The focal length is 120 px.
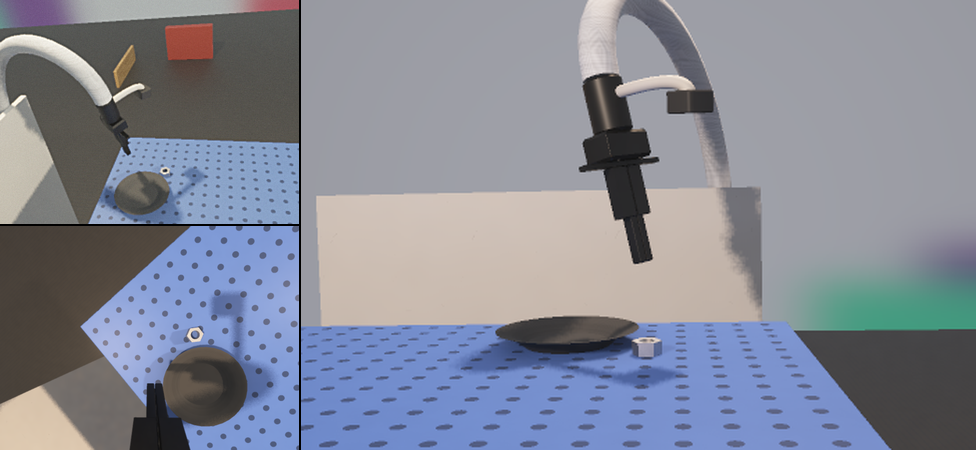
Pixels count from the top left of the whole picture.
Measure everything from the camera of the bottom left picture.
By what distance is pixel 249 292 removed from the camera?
8.52 inches

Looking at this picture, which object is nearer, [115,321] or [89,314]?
[115,321]

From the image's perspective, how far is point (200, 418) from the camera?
0.735 feet

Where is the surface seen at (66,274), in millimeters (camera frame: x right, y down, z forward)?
(-813, -625, 1153)

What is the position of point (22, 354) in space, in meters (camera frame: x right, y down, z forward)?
(-1.346, 0.175, 1.244)

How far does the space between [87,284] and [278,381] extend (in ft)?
4.533

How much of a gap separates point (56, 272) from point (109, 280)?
0.544m

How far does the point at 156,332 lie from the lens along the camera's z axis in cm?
23.5

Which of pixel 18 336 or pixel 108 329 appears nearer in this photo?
pixel 108 329

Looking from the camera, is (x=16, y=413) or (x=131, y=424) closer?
(x=16, y=413)

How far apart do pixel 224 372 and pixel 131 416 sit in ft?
2.310

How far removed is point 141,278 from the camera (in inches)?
9.09

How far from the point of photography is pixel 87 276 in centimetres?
113.6

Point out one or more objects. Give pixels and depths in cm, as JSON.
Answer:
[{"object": "plate", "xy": [205, 386], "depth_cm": 22.9}, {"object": "nut", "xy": [198, 334], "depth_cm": 22.0}]

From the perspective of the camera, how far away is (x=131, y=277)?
1.102m

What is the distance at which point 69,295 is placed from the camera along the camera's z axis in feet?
3.816

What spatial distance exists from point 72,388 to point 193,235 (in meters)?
0.675

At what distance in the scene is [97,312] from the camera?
242 mm
